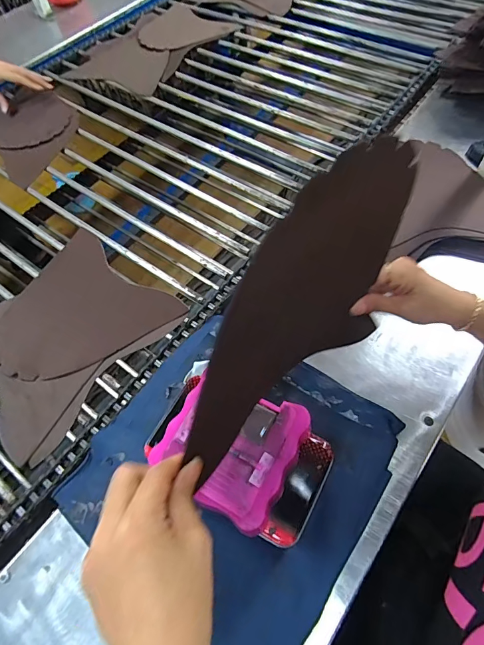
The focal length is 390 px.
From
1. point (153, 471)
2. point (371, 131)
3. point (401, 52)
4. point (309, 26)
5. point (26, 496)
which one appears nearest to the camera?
point (153, 471)

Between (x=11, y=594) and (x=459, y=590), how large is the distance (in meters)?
0.419

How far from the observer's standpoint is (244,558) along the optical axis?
1.256 feet

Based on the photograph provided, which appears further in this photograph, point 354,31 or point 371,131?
point 354,31

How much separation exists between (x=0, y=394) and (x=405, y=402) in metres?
0.526

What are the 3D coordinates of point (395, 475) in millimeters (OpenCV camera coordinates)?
(169, 167, 426)

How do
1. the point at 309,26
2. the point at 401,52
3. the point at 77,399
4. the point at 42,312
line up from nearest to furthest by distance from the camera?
the point at 77,399 → the point at 42,312 → the point at 401,52 → the point at 309,26

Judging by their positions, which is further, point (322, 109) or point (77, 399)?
point (322, 109)

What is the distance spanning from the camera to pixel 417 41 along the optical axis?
89.1 centimetres

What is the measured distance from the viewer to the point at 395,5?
980 mm

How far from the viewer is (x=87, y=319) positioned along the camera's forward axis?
0.625 meters

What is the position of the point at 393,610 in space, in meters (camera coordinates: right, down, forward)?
(0.156, 0.296, 0.403)

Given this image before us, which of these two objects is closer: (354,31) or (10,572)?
(10,572)

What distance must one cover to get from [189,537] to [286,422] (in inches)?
5.05

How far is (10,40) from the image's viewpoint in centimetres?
110.6

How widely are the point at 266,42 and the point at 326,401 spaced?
94.2cm

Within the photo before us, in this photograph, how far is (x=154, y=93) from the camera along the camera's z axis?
88.1 cm

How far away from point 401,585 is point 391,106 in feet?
2.671

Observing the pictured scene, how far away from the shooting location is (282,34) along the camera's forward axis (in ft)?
3.243

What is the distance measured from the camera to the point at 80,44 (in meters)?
1.024

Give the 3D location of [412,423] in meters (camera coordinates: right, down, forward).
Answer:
(0.202, 0.119, 0.455)

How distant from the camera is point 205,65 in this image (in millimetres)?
928

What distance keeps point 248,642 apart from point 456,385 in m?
0.349
